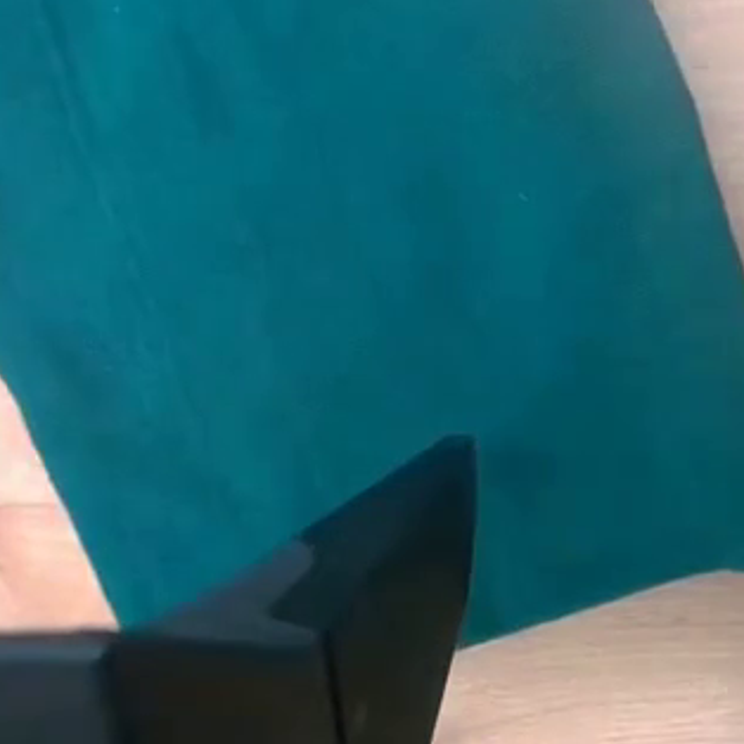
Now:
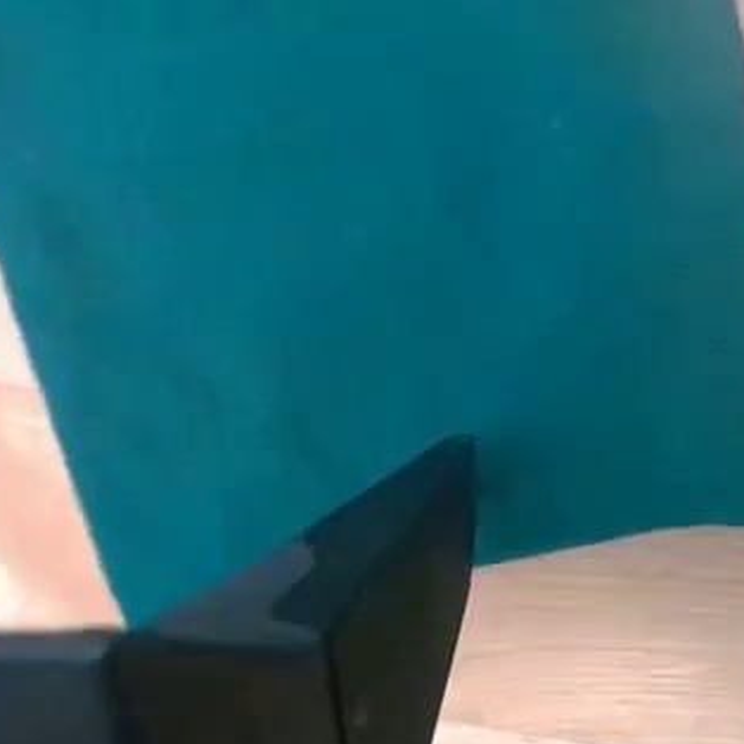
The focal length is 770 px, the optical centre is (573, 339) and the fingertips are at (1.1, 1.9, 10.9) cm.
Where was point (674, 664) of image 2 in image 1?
[695, 712]
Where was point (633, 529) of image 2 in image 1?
[638, 588]
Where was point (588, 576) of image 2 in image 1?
[603, 633]
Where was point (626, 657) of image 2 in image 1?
[648, 709]
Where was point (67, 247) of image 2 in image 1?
[76, 371]
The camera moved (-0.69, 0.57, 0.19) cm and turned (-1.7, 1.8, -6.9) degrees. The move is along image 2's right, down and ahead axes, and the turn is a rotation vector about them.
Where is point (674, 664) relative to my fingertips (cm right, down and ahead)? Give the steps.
Same point in image 1: (695, 712)
Lens distortion: small
With the camera's turn undone = (695, 712) rotated by (1.7, -1.8, 6.9) degrees = (625, 693)
Shift in x = 625 - 674 = -49 px
Pixels from centre = 625 - 573 = 52 px
Depth = (focal length × move right - pixels from centre × move ahead) / shift = (770 × (-0.69) - 52 × 0.19) / (-49) = (-531.3 - 9.88) / (-49) = -541.18 / (-49) = 11.0 cm
Right of the camera = (x - centre x) × depth / focal length = (674 - 573) × 11.0 / 770 = 1.4 cm
Down from the camera = (y - centre y) × depth / focal length = (664 - 339) × 11.0 / 770 = 4.6 cm
Offset = (right, down, depth) - fingertips = (1.4, 4.6, 11.0) - (1.1, 1.9, 10.9) = (0.3, 2.7, 0.1) cm
Is that point where the fingertips would close? no
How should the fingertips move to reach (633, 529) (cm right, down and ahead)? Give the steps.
Same point in image 1: (638, 588)
Lens distortion: small
With the camera's turn undone = (638, 588) rotated by (1.7, -1.8, 6.9) degrees = (585, 567)
Shift in x = 585 - 633 = -48 px
Pixels from centre = 585 - 573 = 12 px
Depth = (focal length × move right - pixels from centre × move ahead) / shift = (770 × (-0.69) - 12 × 0.19) / (-48) = (-531.3 - 2.28) / (-48) = -533.58 / (-48) = 11.1 cm
Right of the camera = (x - centre x) × depth / focal length = (633 - 573) × 11.1 / 770 = 0.9 cm
Down from the camera = (y - centre y) × depth / focal length = (529 - 339) × 11.1 / 770 = 2.7 cm
Offset = (right, down, depth) - fingertips = (0.9, 2.7, 11.1) - (1.1, 1.9, 10.9) = (-0.2, 0.8, 0.2) cm
Is that point where the fingertips would close? yes
